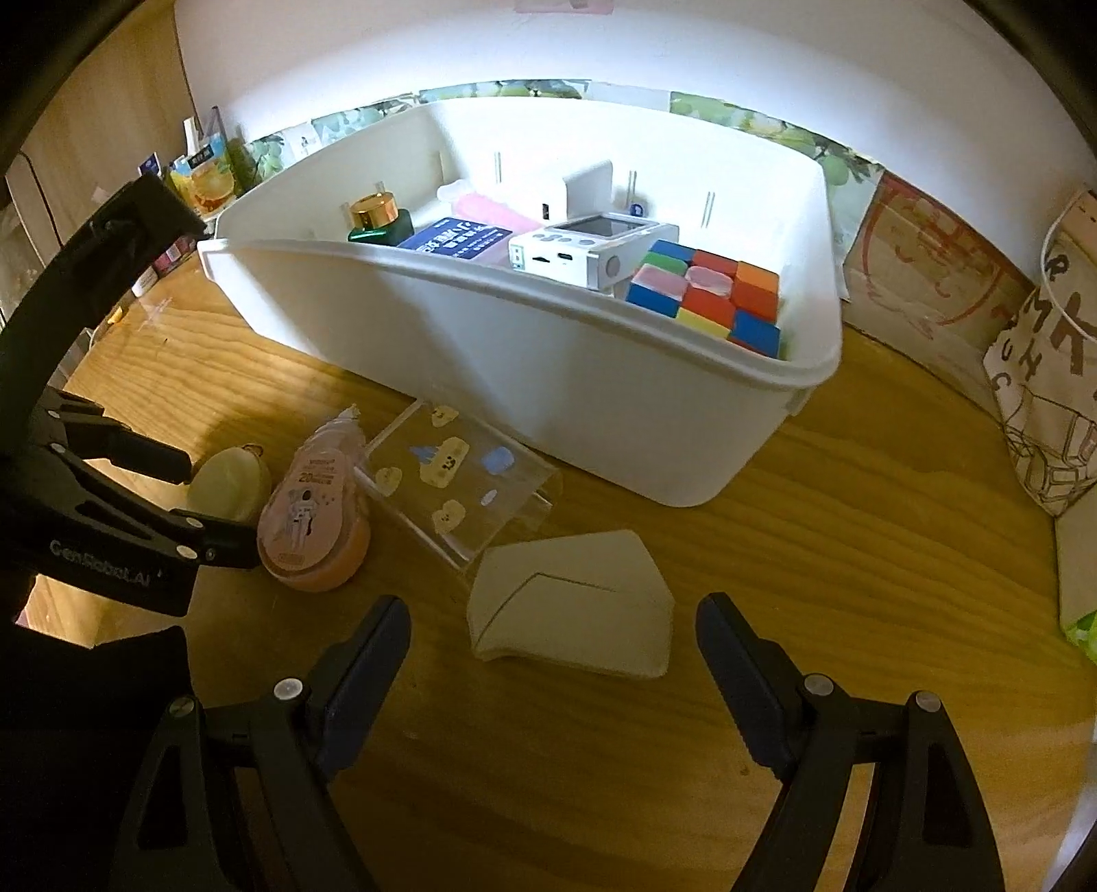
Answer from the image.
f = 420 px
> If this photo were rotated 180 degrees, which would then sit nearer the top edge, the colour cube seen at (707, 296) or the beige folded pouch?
the beige folded pouch
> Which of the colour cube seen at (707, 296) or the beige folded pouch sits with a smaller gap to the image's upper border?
the colour cube
